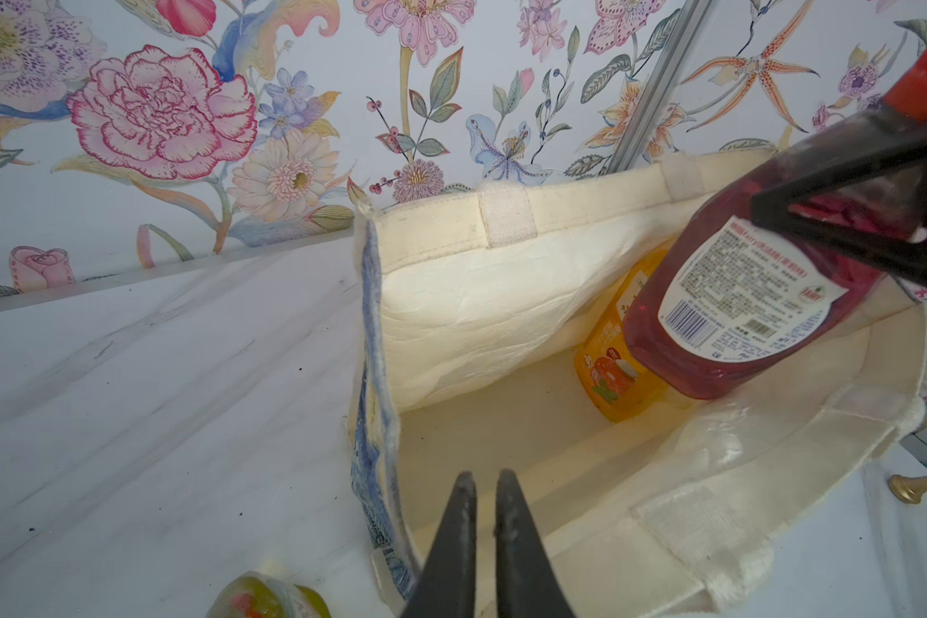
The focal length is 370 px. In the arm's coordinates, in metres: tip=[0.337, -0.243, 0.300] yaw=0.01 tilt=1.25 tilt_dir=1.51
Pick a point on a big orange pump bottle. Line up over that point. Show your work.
Big orange pump bottle: pixel (610, 362)
Going straight down, the gripper lands at: (413, 612)
Gap right in the picture ~ 0.179 m
Gap up in the picture ~ 0.189 m
Picture right, in the arm's axes = (cos(yaw), sin(yaw)) = (cos(0.01), sin(0.01)) = (1.000, 0.010)
Picture up, in the arm's axes = (-sin(yaw), cos(yaw)) = (-0.010, 1.000)
Move = gap right * picture right + gap up * picture up = 0.179 * (1.000, 0.010) + 0.189 * (-0.010, 1.000) = (0.177, 0.191) m
New position = tip + move = (0.337, -0.243) + (0.177, 0.191) = (0.514, -0.052) m
Distance to move = sqrt(0.177**2 + 0.191**2) = 0.260 m
Lined up already (within 0.02 m)? 0.260 >= 0.02, so no
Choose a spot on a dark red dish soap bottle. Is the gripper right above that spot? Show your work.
Dark red dish soap bottle: pixel (753, 304)
Going straight down, the gripper lands at: (413, 612)
Gap right in the picture ~ 0.150 m
Gap up in the picture ~ 0.100 m
Picture right, in the arm's axes = (cos(yaw), sin(yaw)) = (cos(0.01), sin(0.01)) = (1.000, 0.010)
Picture up, in the arm's axes = (-sin(yaw), cos(yaw)) = (-0.010, 1.000)
Move = gap right * picture right + gap up * picture up = 0.150 * (1.000, 0.010) + 0.100 * (-0.010, 1.000) = (0.149, 0.102) m
New position = tip + move = (0.337, -0.243) + (0.149, 0.102) = (0.486, -0.141) m
Distance to move = sqrt(0.149**2 + 0.102**2) = 0.181 m
Lined up (within 0.02 m)? 0.181 >= 0.02, so no
